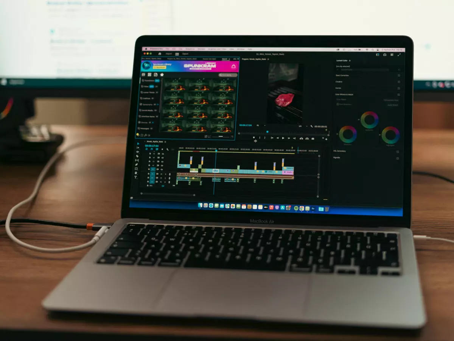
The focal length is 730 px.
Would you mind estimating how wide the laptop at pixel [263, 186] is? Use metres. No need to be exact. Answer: around 0.31 m
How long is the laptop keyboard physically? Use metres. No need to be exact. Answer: around 0.25 m
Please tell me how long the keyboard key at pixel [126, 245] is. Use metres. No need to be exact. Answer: around 0.03 m
